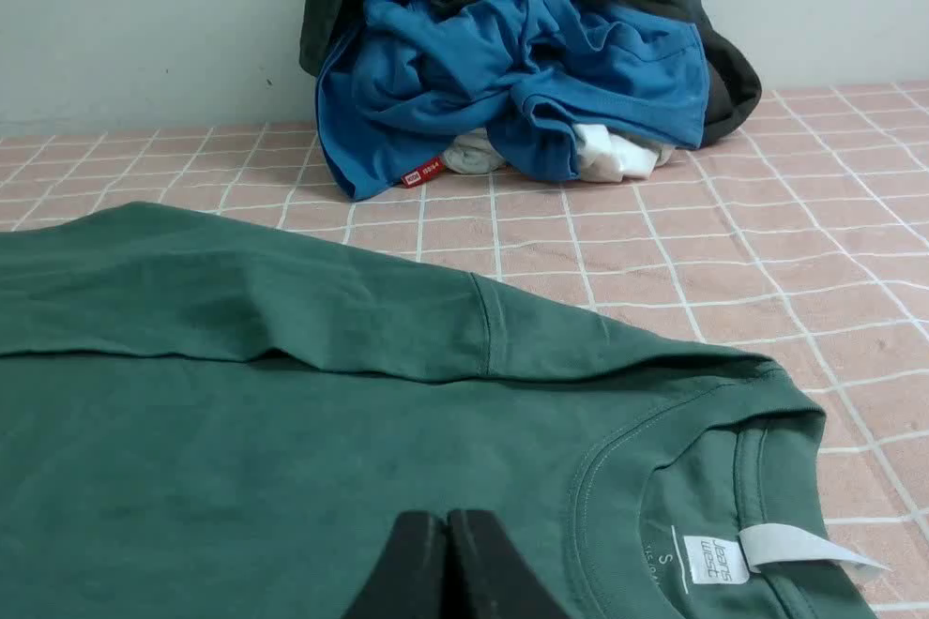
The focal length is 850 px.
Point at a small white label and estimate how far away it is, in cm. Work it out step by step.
Location: (715, 554)
Opposite edges: (687, 560), (744, 559)
Apparent span = sqrt((744 - 687)^2 + (560 - 559)^2) = 57 px
True span ≈ 2.0 cm
Depth = focal length * true span / apparent span = 850 * 2.0 / 57 = 29.8 cm
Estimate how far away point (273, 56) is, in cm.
73.1
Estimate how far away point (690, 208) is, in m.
0.546
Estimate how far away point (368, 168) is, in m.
0.596
